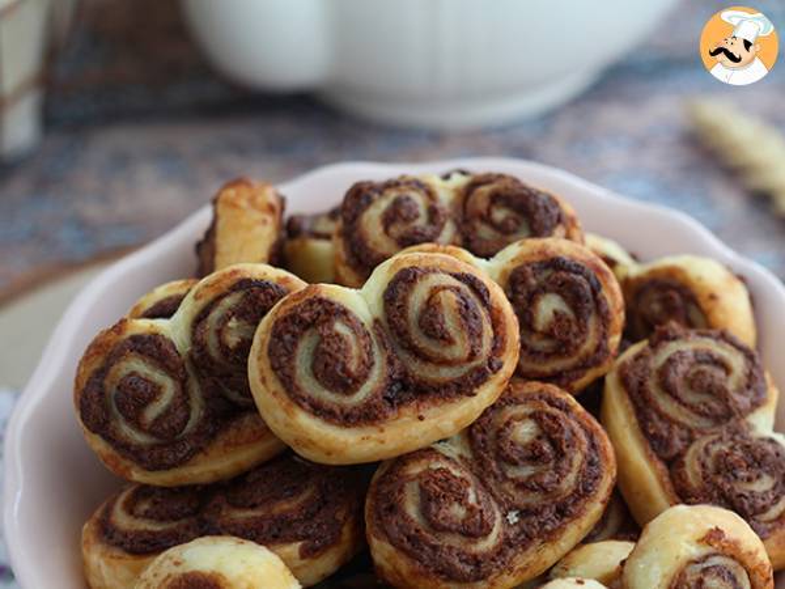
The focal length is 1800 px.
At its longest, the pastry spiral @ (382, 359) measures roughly 6.3 cm.
